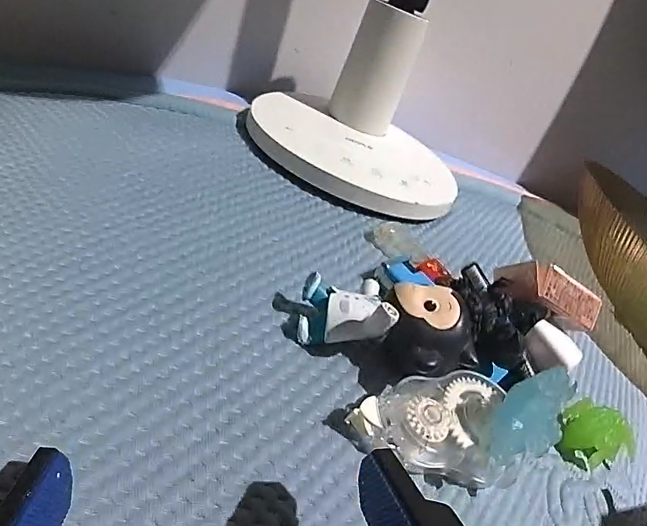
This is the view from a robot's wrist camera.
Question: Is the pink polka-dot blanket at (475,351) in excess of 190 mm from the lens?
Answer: Not visible

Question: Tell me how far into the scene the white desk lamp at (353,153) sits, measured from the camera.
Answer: 304 mm

